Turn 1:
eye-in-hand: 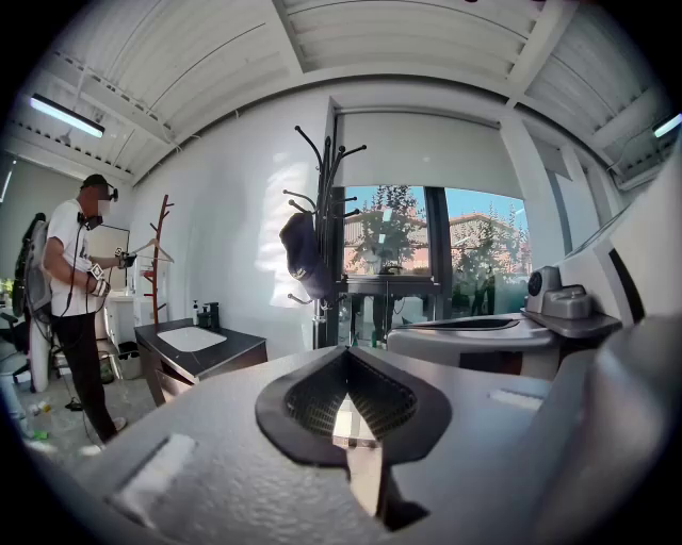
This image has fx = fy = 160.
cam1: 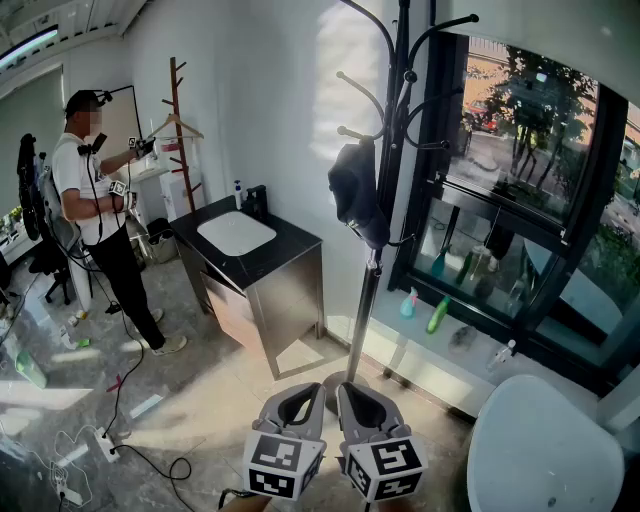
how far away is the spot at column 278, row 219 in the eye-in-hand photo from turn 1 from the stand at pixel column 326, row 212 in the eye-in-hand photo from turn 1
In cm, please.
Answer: 44.9 cm
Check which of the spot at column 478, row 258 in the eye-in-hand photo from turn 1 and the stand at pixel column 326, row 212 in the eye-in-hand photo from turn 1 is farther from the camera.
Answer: the spot at column 478, row 258 in the eye-in-hand photo from turn 1
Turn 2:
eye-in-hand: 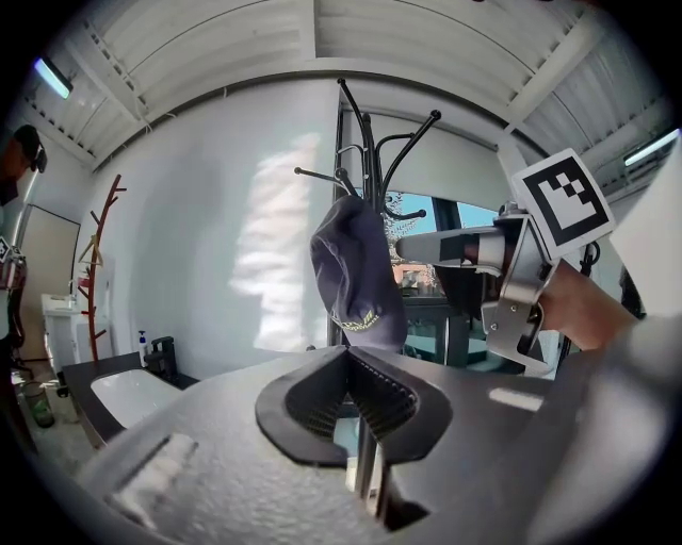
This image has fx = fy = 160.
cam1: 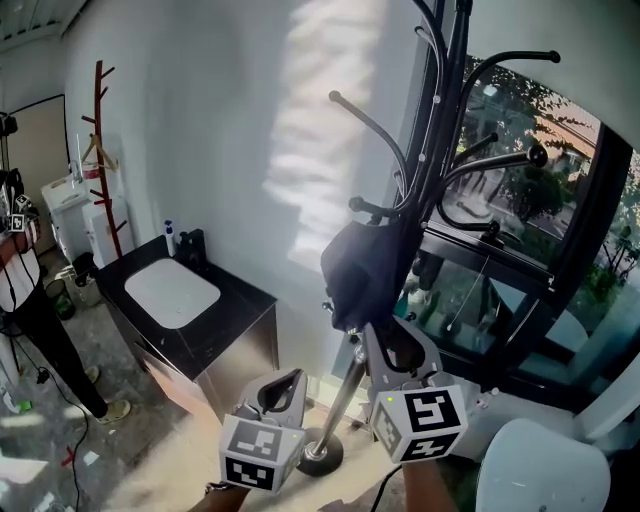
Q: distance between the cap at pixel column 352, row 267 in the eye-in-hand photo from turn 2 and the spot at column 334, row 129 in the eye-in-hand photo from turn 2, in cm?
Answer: 86.5 cm
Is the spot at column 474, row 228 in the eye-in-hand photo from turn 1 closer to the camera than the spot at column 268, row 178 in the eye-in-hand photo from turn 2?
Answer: no
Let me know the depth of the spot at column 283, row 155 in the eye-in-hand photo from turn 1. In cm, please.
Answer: 89.0 cm
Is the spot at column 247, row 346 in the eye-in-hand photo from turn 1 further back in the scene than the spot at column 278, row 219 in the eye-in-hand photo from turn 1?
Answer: no
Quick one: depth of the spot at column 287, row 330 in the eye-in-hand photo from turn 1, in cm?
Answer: 81.3 cm
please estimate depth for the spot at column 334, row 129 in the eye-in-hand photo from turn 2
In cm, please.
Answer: 66.6 cm
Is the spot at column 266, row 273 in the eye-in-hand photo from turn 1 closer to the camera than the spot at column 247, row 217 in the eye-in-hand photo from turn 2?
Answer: no
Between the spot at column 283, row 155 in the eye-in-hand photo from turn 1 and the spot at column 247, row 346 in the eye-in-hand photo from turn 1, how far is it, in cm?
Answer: 116.0 cm
